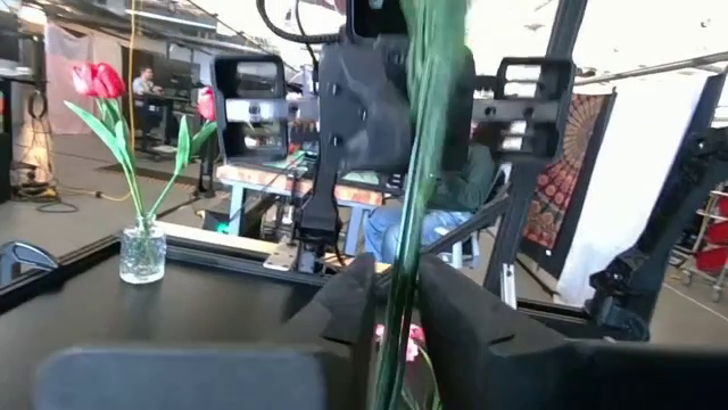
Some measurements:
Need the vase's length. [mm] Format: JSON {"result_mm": 109}
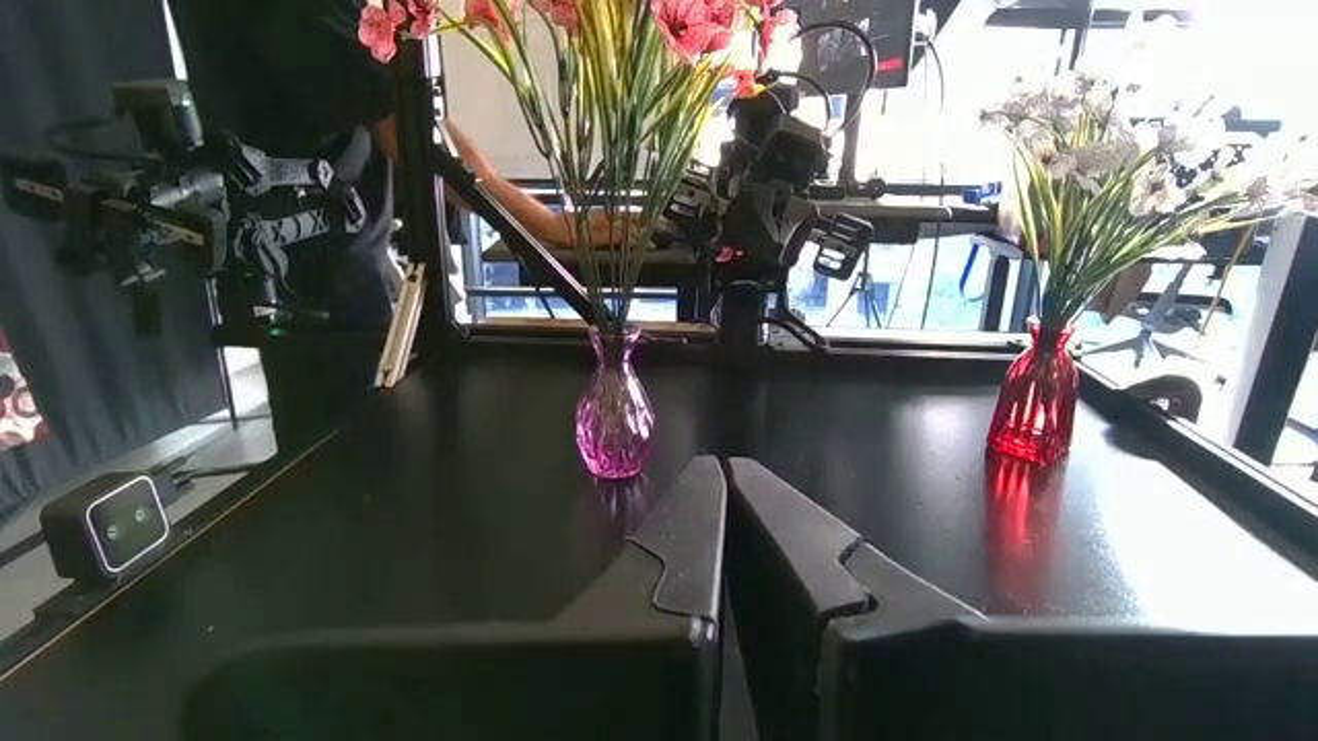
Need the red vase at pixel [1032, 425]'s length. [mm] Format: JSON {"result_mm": 111}
